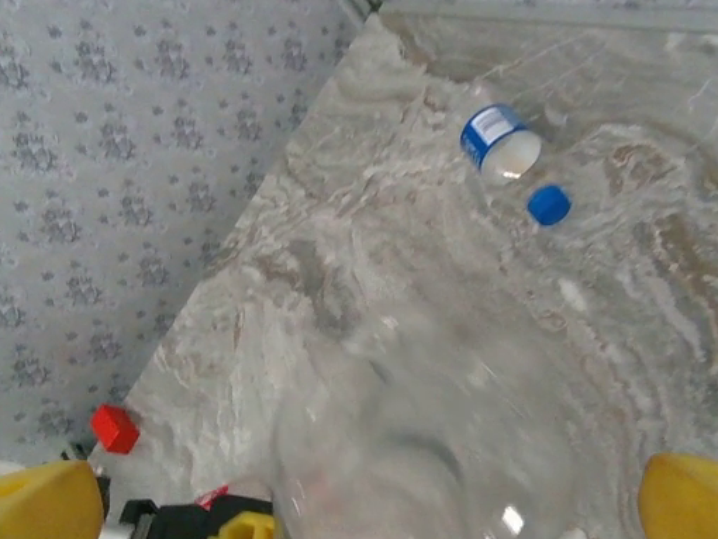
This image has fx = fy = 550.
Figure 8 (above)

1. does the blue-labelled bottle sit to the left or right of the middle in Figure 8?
Right.
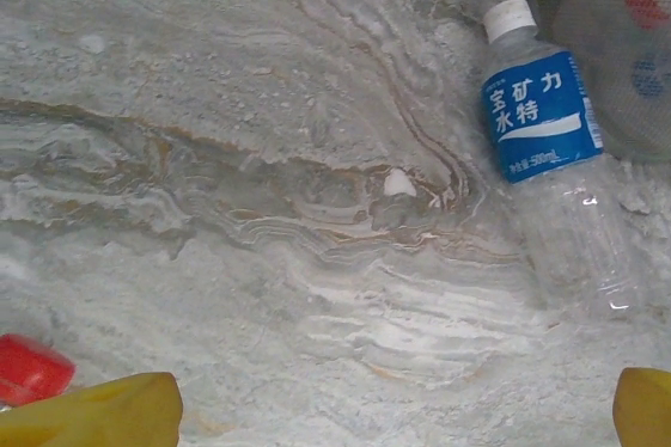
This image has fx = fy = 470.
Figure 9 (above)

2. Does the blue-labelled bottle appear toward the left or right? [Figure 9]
Right.
